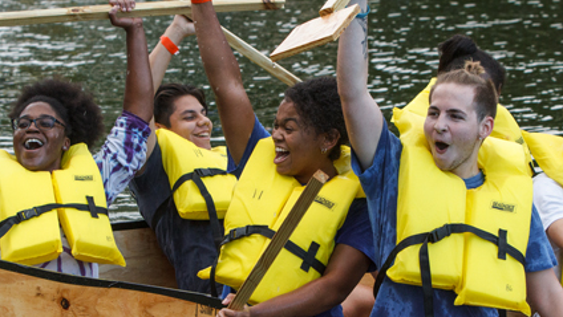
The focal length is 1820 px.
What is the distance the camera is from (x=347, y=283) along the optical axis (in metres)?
6.18

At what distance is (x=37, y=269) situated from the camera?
6.96 meters

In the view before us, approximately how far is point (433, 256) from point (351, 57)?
33.1 inches

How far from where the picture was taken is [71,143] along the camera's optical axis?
25.8ft

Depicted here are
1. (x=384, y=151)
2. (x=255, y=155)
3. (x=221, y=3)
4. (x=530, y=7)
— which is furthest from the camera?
(x=530, y=7)

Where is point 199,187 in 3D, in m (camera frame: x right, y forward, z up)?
(-0.37, 8.16, -0.13)

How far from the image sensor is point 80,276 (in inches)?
272

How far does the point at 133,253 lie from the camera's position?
29.9 ft

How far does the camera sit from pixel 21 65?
67.5 ft

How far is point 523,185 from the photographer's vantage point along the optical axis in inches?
239

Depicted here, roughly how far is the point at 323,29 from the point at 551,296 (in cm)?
173

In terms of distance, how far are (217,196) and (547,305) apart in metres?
2.50

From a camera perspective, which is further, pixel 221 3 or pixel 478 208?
pixel 221 3

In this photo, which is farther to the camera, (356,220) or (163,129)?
(163,129)

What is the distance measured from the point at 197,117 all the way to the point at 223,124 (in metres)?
2.14

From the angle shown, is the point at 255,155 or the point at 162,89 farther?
the point at 162,89

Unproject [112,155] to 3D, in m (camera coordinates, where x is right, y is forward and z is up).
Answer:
(-0.70, 7.54, 0.01)

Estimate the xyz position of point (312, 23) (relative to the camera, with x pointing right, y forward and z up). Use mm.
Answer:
(87, 5090, 378)

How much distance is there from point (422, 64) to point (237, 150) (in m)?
12.5

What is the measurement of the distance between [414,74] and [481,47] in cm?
212

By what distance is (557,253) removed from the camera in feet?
23.5

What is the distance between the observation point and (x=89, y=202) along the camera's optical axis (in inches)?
290

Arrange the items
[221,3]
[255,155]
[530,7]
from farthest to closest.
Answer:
[530,7]
[221,3]
[255,155]
